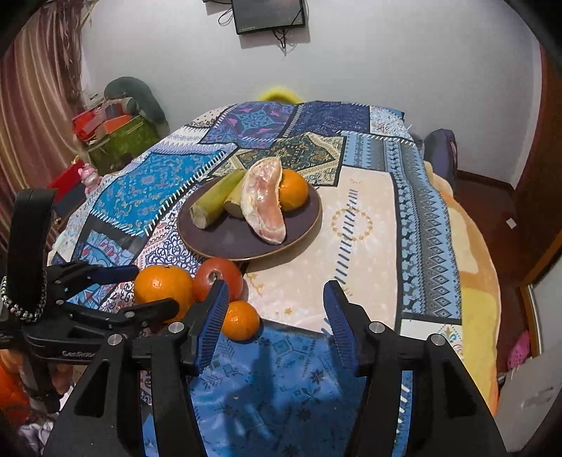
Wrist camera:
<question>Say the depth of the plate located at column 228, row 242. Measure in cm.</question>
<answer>approximately 26.0 centimetres</answer>
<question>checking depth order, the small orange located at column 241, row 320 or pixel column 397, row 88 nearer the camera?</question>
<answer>the small orange located at column 241, row 320</answer>
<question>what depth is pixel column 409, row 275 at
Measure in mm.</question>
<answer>approximately 204 millimetres</answer>
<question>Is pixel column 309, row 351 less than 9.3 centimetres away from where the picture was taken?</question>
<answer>no</answer>
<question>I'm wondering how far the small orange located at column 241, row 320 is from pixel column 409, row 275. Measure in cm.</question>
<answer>approximately 18.2 centimetres</answer>
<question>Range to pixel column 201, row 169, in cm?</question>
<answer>approximately 39.6 centimetres</answer>
